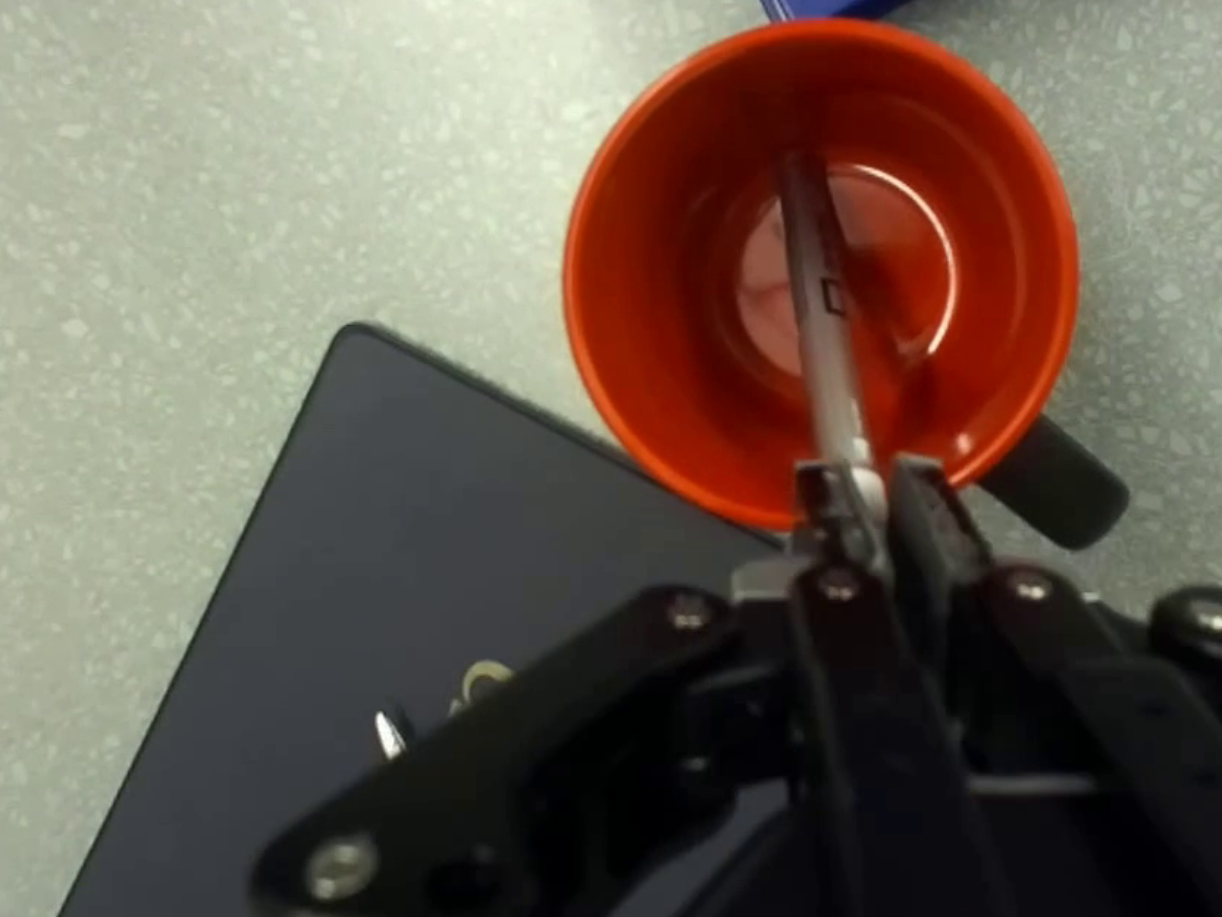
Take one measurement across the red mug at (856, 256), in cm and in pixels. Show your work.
True size ~ 8.7 cm
Endpoints: (567, 330), (1068, 203)
Size in pixels = sqrt((1068 - 567)**2 + (330 - 203)**2) = 517 px
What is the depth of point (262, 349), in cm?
30.3
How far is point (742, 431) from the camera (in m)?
0.236
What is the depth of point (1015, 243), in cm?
19.9
